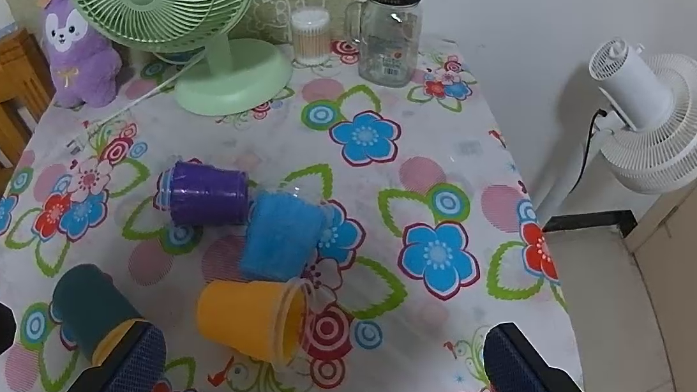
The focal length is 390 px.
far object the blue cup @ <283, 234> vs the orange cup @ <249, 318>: The blue cup
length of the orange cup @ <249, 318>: 0.090 meters
